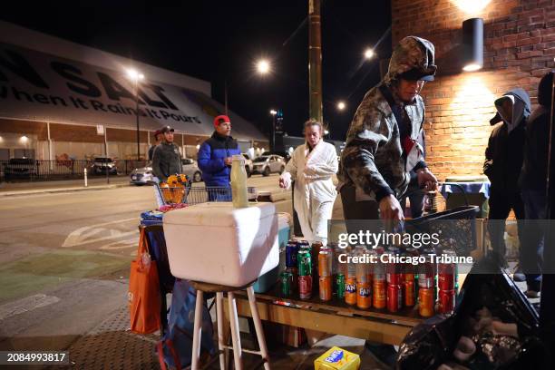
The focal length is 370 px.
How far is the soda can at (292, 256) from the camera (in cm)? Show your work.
Edge pixels: (292, 242), (290, 268)
Real span ≈ 17.8 cm
Span in pixels = √((292 - 290)² + (268 - 242)²) = 26 px
Depth = focal length × real span / span in pixels = 370 × 17.8 / 26 = 253.3 cm
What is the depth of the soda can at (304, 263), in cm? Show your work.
Edge pixels: (304, 247), (304, 276)
Real span ≈ 18.2 cm
Span in pixels = 276 - 247 = 29 px
Depth = focal length × real span / span in pixels = 370 × 18.2 / 29 = 232.2 cm
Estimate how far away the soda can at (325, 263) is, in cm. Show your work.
Edge pixels: (325, 247), (325, 276)
Real span ≈ 18.4 cm
Span in pixels = 276 - 247 = 29 px
Depth = focal length × real span / span in pixels = 370 × 18.4 / 29 = 234.8 cm
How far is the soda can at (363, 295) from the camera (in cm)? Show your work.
Edge pixels: (364, 282), (364, 309)
Real span ≈ 15.9 cm
Span in pixels = 309 - 282 = 27 px
Depth = focal length × real span / span in pixels = 370 × 15.9 / 27 = 217.9 cm
